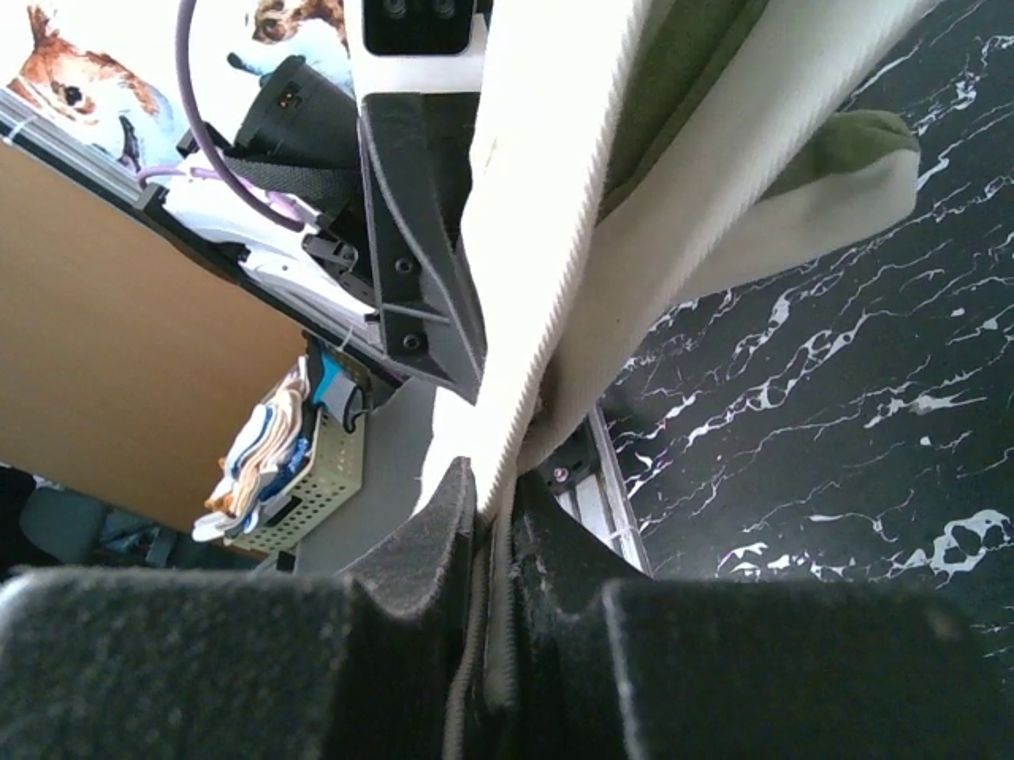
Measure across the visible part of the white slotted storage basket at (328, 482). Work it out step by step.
Real size ≈ 21.8 cm
Opposite edges: (272, 549), (362, 417)
Apparent size = √((362 - 272)² + (549 - 417)²) = 160 px
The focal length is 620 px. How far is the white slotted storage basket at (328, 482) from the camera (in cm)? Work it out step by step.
Depth = focal length · real size / apparent size = 620 · 21.8 / 160 = 84.5 cm
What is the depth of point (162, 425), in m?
1.139
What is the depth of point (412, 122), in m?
0.214
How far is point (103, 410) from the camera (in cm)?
108.8
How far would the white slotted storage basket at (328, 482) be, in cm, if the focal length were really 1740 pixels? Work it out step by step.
Depth = focal length · real size / apparent size = 1740 · 21.8 / 160 = 237.1 cm
